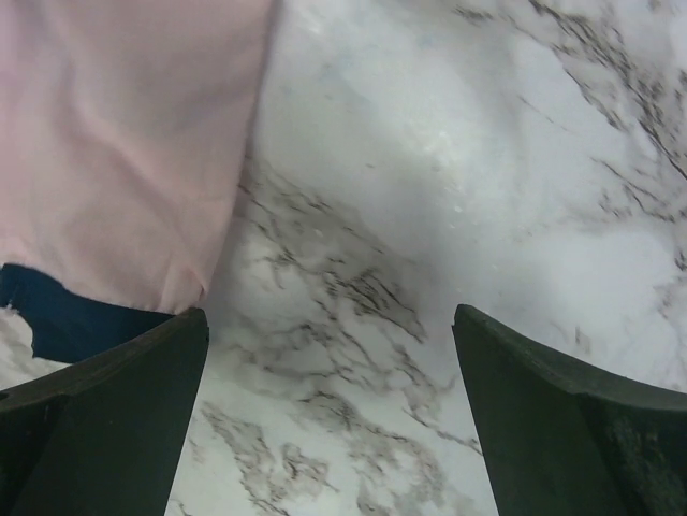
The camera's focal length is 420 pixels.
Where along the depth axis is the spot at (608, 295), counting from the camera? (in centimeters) Roughly 16.9 centimeters.
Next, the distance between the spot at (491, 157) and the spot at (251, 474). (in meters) Roughly 0.175 meters.
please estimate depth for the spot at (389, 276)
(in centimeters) Roughly 16.7 centimeters.
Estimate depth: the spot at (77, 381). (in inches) Roughly 3.3 inches.
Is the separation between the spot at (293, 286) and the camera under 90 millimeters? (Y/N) N.
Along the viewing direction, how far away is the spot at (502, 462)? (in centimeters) Roughly 10.3 centimeters.
